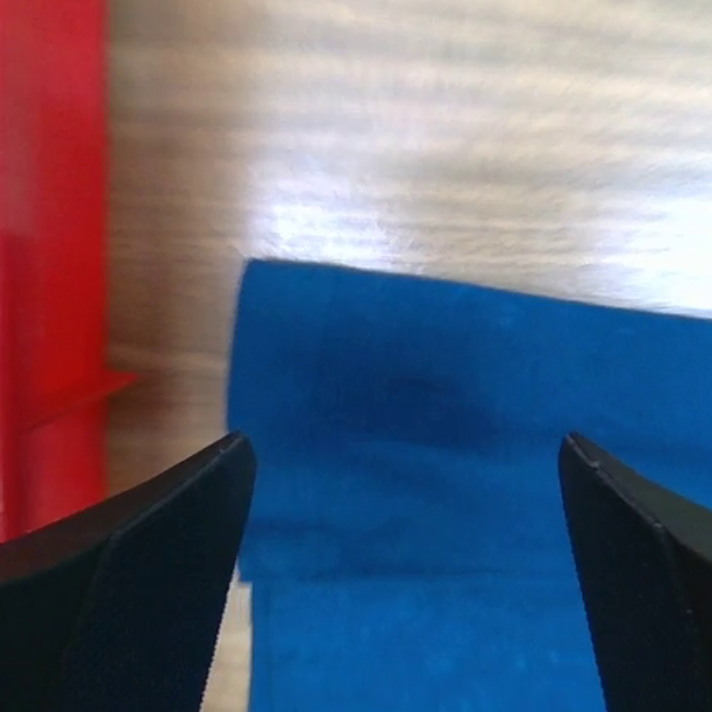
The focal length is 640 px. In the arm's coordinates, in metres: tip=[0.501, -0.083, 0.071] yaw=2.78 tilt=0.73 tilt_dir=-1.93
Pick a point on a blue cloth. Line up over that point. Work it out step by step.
Blue cloth: at (404, 407)
Going straight down, the gripper lands at: (408, 409)
Gap right in the image ~ -0.001 m
Gap up in the image ~ 0.001 m
Image right, in the arm's axes = (cos(yaw), sin(yaw)) = (cos(2.78), sin(2.78)) = (-0.935, 0.354)
Image up, in the arm's axes = (-sin(yaw), cos(yaw)) = (-0.354, -0.935)
Move = gap right * image right + gap up * image up = -0.001 * (-0.935, 0.354) + 0.001 * (-0.354, -0.935) = (0.001, -0.001) m
Target = tip + move = (0.501, -0.083) + (0.001, -0.001) = (0.502, -0.084) m
Length of the move = sqrt(0.001**2 + (-0.001)**2) = 0.001 m
Already lined up (within 0.02 m)? 0.001 < 0.02, so yes
